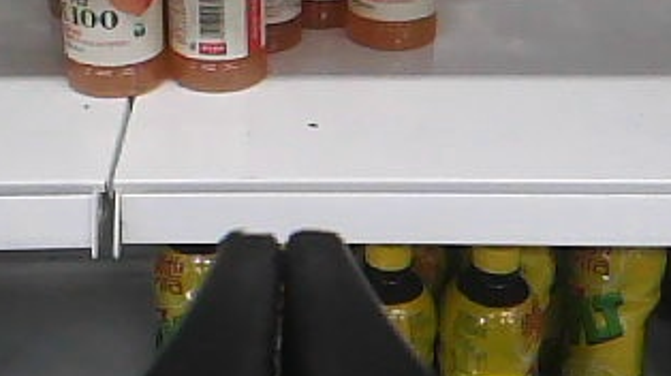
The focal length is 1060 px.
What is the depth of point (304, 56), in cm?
72.8
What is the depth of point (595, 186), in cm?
57.6
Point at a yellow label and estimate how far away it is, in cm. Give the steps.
Position in the image: (614, 280)
Edges: (562, 335), (645, 338)
Size in pixels = √((645 - 562)² + (338 - 335)²) = 83 px
True size ≈ 6.0 cm
Depth = focal length × true size / size in pixels = 1060 × 6.0 / 83 = 76.6 cm
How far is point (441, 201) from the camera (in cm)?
57.2
